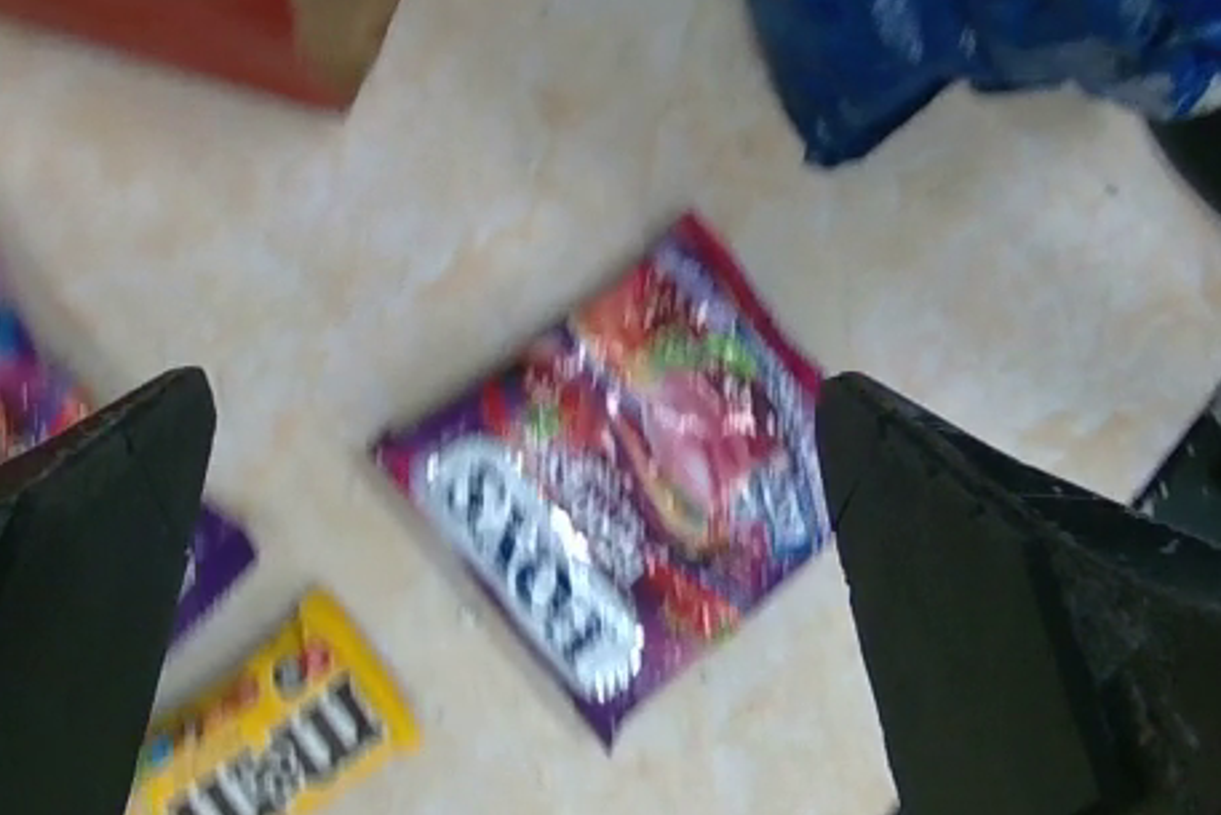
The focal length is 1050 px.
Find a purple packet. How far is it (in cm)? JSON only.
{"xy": [621, 484], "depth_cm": 36.7}
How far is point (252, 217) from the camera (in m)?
0.39
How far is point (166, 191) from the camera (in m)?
0.39
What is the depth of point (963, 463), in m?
0.11
